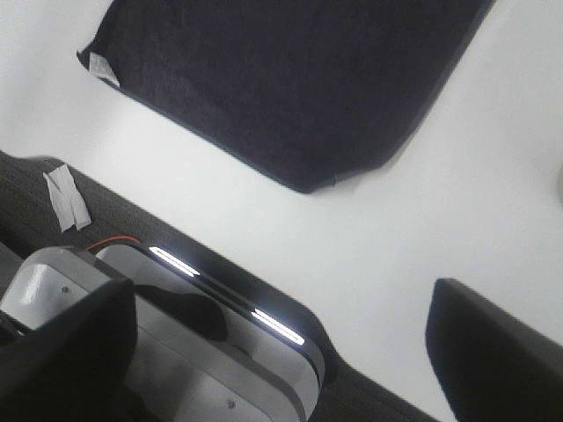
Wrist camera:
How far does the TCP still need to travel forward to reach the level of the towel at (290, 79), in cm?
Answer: The approach depth from the fingertips to the towel at (290, 79) is about 32.6 cm.
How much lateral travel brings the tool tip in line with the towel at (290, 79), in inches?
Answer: To line the gripper up with the towel at (290, 79), it needs to move 0.6 in to the right.
